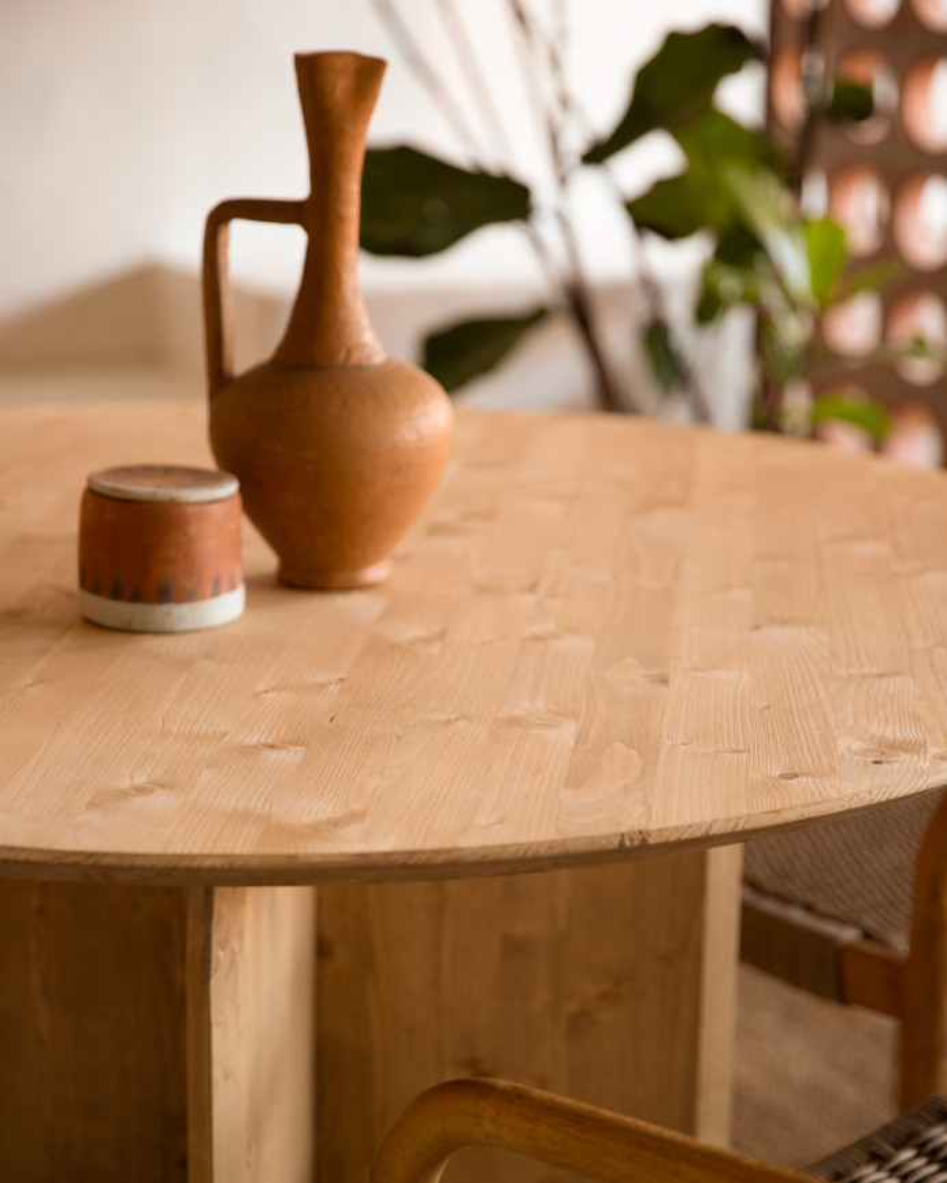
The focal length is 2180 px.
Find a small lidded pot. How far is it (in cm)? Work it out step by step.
Location: (160, 549)
Edges: (158, 465), (163, 632)
Size in pixels = sqrt((163 - 158)^2 + (632 - 465)^2) = 167 px
Real size ≈ 9.4 cm
Depth = focal length * real size / size in pixels = 2180 * 9.4 / 167 = 122.7 cm
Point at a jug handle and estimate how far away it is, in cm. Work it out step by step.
Location: (222, 281)
Edges: (211, 400), (251, 197)
Size in pixels = sqrt((251 - 211)^2 + (400 - 197)^2) = 207 px
Real size ≈ 12.7 cm
Depth = focal length * real size / size in pixels = 2180 * 12.7 / 207 = 133.7 cm
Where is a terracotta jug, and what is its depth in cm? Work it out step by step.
Location: (327, 369)
Edges: (311, 54), (331, 587)
Size in pixels = sqrt((331 - 311)^2 + (587 - 54)^2) = 533 px
Real size ≈ 31.6 cm
Depth = focal length * real size / size in pixels = 2180 * 31.6 / 533 = 129.2 cm
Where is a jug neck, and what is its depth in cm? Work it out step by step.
Location: (334, 212)
Edges: (329, 365), (340, 54)
Size in pixels = sqrt((340 - 329)^2 + (365 - 54)^2) = 311 px
Real size ≈ 18.4 cm
Depth = focal length * real size / size in pixels = 2180 * 18.4 / 311 = 129.0 cm
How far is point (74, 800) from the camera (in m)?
1.046
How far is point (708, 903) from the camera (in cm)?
144.7
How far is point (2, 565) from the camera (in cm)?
134.6
